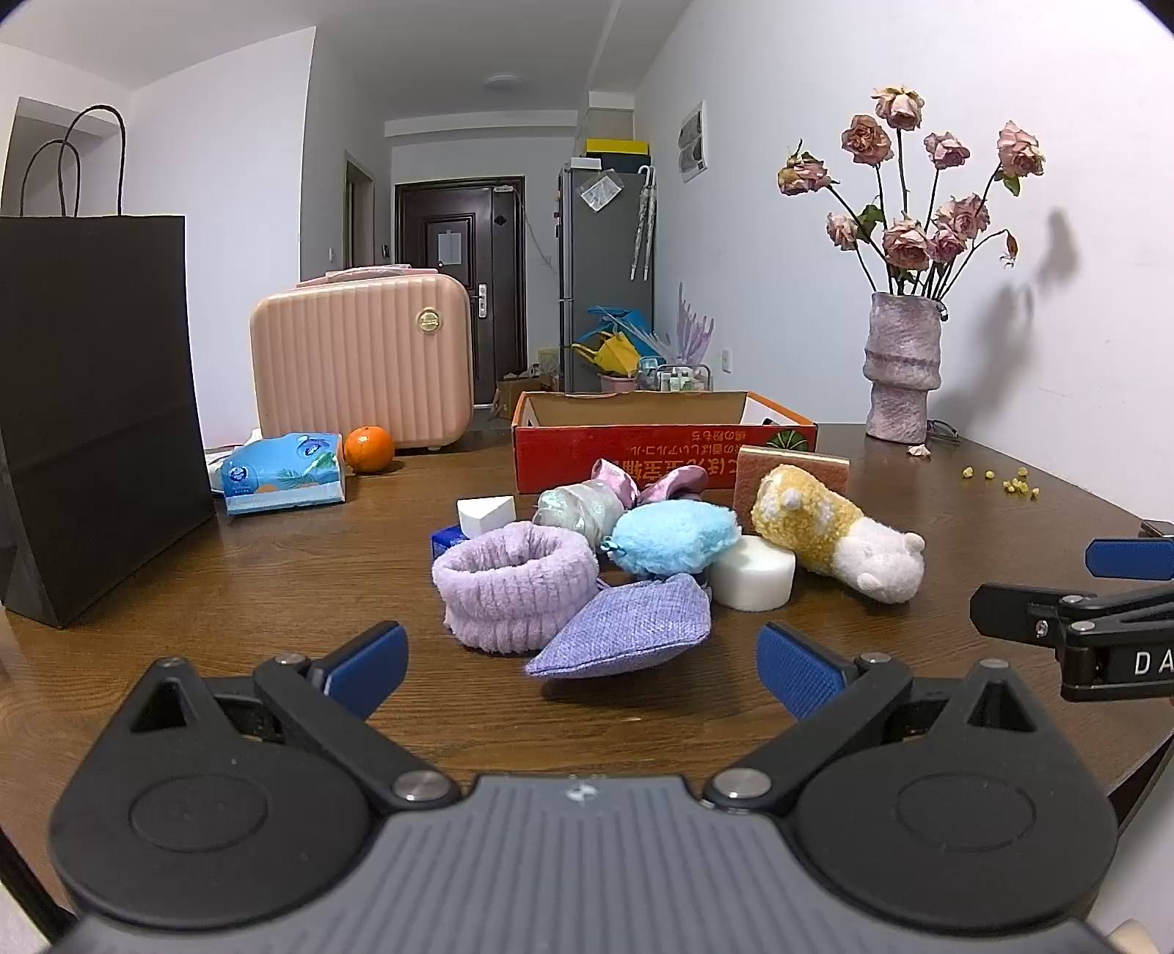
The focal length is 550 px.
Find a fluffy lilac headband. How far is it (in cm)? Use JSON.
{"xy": [515, 584], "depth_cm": 29.8}
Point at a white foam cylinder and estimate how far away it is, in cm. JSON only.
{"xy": [752, 577], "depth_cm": 34.4}
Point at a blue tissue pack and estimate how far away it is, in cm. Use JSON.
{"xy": [287, 472], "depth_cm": 50.7}
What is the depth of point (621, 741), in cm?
24.3
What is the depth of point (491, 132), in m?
4.093
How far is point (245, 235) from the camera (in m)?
2.323
